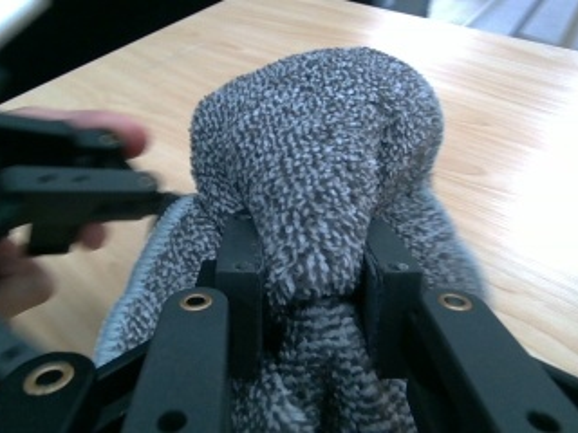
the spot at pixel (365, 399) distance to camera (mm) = 75
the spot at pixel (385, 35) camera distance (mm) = 463
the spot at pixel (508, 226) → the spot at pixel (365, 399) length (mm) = 232
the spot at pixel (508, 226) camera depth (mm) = 264
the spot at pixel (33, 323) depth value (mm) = 220
